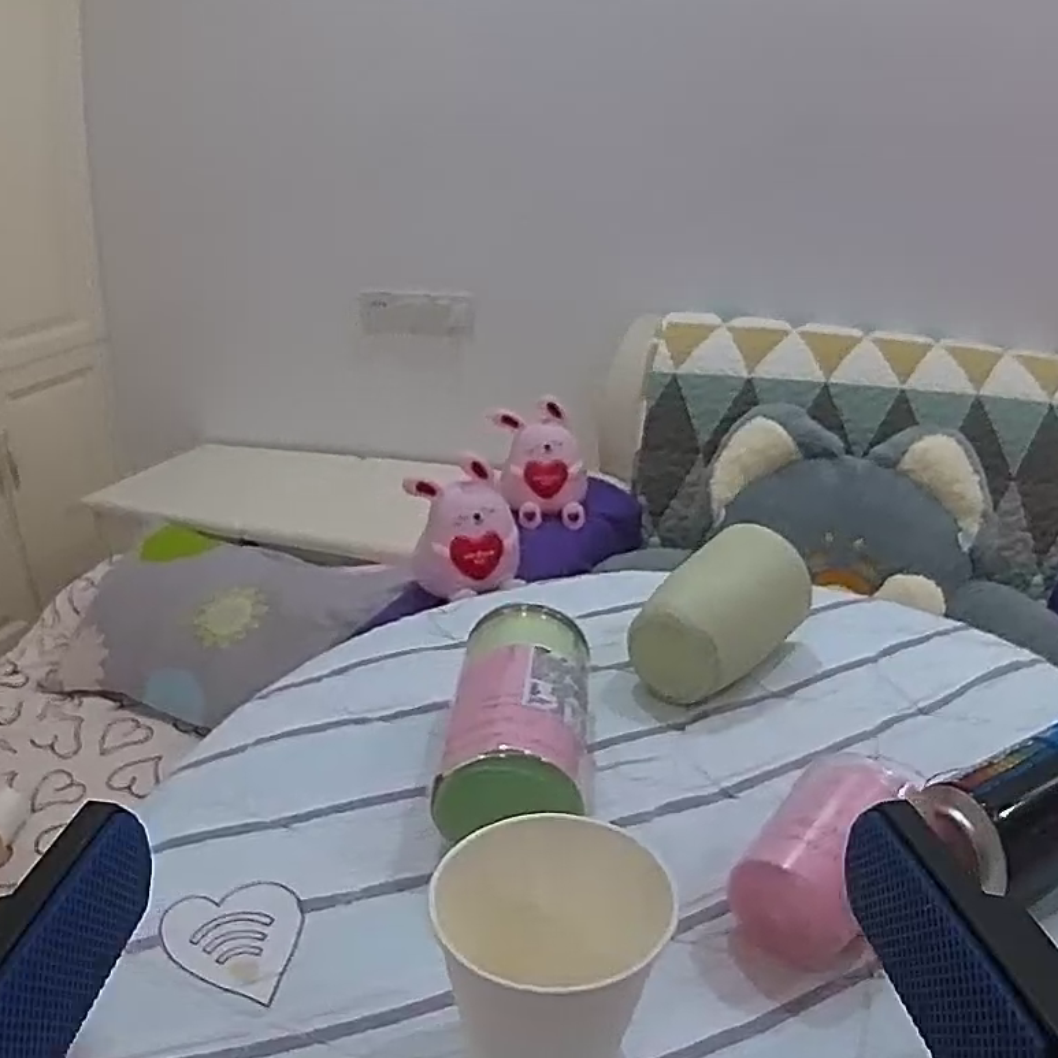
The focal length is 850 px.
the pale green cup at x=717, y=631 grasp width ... 0.075 meters
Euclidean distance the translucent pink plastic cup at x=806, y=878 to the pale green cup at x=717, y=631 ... 0.186 meters
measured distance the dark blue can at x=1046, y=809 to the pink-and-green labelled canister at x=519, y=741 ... 0.224 meters
